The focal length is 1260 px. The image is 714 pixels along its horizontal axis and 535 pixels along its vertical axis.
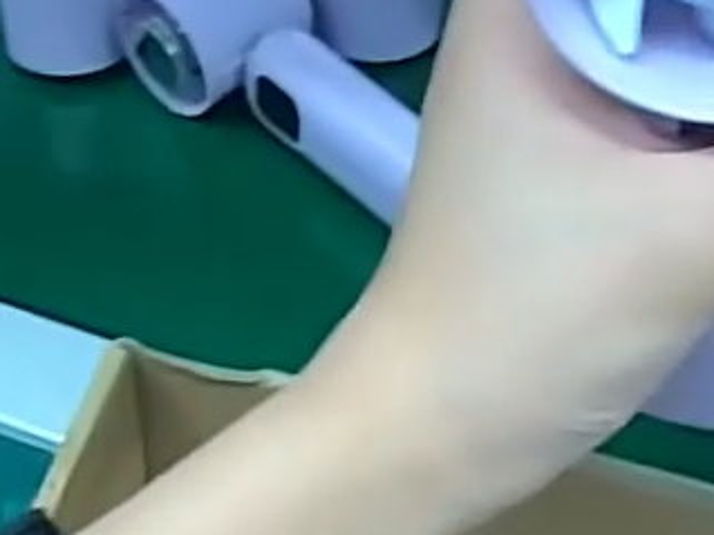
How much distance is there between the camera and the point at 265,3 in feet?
1.498

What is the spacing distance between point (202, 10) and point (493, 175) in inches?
9.98

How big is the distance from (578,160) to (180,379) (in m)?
0.148

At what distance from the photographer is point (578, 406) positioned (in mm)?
214

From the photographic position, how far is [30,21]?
47.1cm

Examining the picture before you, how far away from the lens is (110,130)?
50.8 cm

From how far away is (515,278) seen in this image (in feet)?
0.705

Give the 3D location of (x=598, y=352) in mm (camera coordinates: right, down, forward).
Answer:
(38, 13, 210)

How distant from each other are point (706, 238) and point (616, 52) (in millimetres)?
32

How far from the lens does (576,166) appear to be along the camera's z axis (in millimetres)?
211

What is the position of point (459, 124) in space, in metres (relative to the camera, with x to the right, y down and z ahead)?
(0.017, -0.025, 0.223)

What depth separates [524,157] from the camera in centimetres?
21.5

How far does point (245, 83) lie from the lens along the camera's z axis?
45.3 centimetres

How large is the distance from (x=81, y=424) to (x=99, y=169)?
0.248m

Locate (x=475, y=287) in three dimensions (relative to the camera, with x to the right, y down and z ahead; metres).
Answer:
(0.019, 0.003, 0.218)

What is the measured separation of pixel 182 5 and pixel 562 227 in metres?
0.269

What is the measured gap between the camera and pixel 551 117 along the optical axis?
21.3cm
